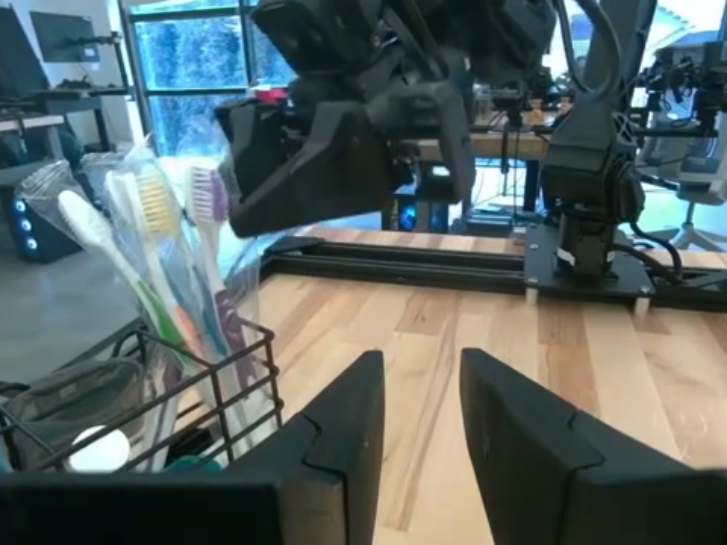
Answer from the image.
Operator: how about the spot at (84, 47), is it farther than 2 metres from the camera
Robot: Yes
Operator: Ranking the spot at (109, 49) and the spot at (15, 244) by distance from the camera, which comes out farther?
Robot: The spot at (109, 49)
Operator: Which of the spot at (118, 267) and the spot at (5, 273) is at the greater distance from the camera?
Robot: The spot at (5, 273)
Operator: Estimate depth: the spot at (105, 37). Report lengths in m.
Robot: 3.89 metres
